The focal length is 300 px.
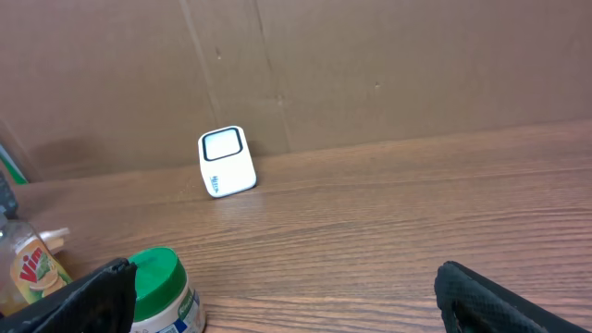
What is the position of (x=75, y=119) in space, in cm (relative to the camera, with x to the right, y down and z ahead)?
(-54.3, -11.3, 74.1)

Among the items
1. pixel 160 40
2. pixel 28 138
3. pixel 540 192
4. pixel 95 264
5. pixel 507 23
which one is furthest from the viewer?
pixel 28 138

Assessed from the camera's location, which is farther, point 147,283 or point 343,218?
point 343,218

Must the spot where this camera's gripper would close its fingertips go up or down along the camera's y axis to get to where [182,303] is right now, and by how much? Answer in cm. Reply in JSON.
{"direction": "down", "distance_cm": 8.9}

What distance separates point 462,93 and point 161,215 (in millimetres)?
578

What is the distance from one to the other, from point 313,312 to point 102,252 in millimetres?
356

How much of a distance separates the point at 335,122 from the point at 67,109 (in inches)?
25.73

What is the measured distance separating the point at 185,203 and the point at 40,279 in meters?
0.26

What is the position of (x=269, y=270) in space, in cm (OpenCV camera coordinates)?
(-2.8, 12.4, 35.2)

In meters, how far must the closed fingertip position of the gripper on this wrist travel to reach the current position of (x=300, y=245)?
0.29

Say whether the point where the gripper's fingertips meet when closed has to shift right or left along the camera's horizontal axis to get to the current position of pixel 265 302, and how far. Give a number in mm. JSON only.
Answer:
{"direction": "left", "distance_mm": 28}

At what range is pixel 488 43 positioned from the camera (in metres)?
0.49

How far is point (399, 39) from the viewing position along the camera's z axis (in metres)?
0.52

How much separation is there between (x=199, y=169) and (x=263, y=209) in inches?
10.52

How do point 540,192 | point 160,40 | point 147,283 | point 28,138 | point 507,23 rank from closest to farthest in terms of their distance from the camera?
point 147,283 → point 540,192 → point 507,23 → point 160,40 → point 28,138

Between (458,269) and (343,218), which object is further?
(343,218)

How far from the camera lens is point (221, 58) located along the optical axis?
1.946 ft

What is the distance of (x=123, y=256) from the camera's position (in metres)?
0.44

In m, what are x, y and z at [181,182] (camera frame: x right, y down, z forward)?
(-0.235, 0.037, 0.632)

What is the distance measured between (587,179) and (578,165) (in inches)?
1.59

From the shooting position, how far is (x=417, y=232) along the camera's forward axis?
0.36 metres

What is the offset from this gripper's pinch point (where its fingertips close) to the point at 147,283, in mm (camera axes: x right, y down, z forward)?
(-123, 65, 158)

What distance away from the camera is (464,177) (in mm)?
437

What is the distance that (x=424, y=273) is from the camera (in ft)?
0.99

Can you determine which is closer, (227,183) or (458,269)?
(458,269)

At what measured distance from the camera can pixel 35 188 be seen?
802 mm

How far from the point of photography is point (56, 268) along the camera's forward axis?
1.062 feet
